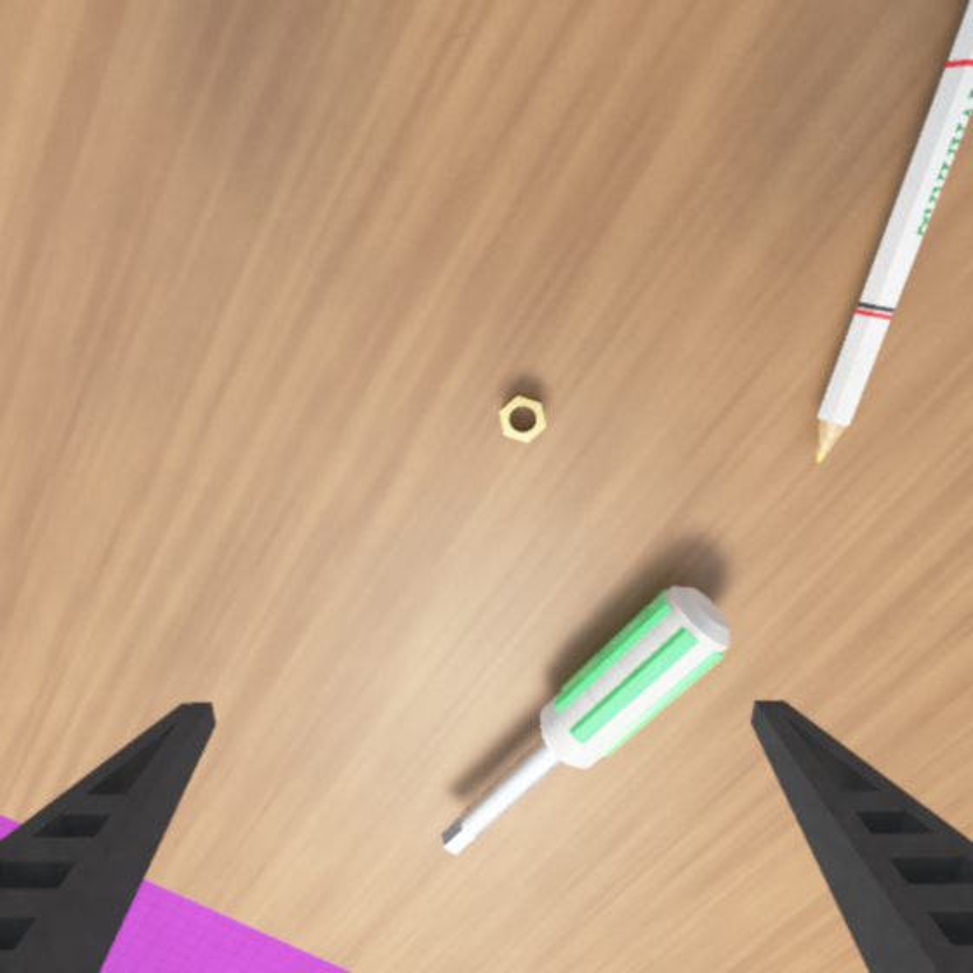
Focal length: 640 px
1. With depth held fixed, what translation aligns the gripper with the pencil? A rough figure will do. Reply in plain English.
You point straight at the pencil after moving 0.08 m to the right and 0.07 m up.
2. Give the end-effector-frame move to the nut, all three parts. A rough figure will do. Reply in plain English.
The end effector reaches the nut with its fingertips after moving 0.01 m to the right, 0.02 m up and 0.07 m forward.
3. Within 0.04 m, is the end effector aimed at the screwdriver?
no
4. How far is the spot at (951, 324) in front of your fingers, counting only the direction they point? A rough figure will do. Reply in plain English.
Depth-wise, along the approach, the spot at (951, 324) lies in front of the fingers by 0.06 m.
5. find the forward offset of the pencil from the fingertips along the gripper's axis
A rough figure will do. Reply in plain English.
Only counting the approach direction, the pencil is forward of the fingertip plane by 0.06 m.
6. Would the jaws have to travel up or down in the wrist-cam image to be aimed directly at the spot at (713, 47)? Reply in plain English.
To face the spot at (713, 47) head-on, the arm should shift in its camera frame up.
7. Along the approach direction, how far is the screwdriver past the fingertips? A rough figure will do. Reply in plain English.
The forward offset of the screwdriver from the gripper's fingertips along the gripper's axis is 0.05 m.
